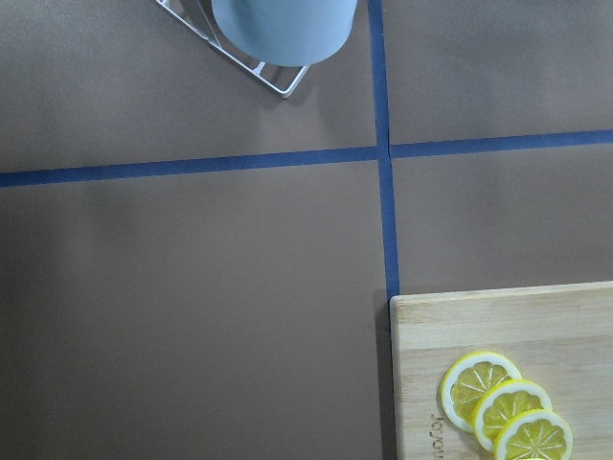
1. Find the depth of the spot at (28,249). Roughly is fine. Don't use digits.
thirty-two centimetres
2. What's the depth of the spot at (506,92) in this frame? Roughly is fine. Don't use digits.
thirty-two centimetres
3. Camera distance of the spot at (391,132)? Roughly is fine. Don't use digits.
thirty-two centimetres
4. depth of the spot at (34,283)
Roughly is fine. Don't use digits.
thirty-two centimetres
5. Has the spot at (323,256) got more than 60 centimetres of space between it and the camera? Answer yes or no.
no
